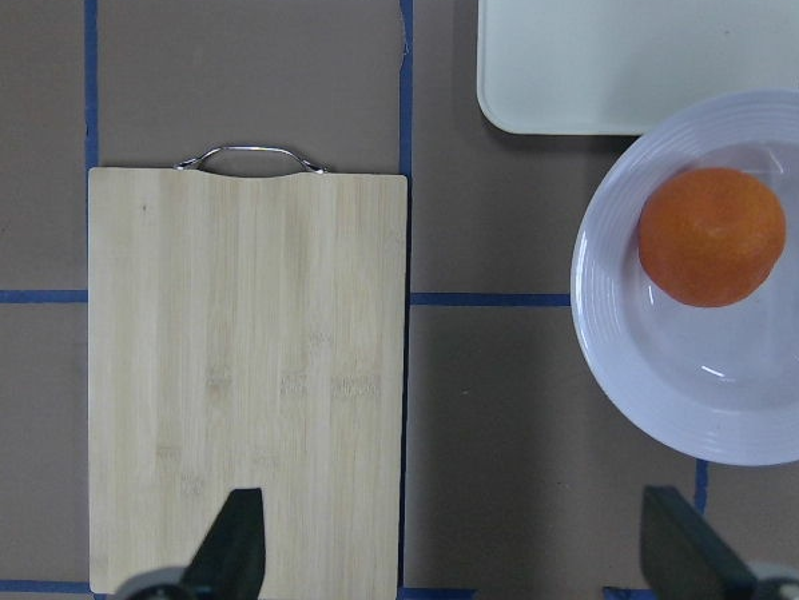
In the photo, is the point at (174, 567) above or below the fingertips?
In the photo, the point at (174, 567) is below the fingertips.

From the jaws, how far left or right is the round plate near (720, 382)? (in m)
0.236 meters right or so.

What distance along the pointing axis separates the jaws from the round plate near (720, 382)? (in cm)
31.2 centimeters along the approach axis.

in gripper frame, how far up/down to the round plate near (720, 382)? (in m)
You'd move 0.054 meters down.

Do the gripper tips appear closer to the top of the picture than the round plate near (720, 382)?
No.

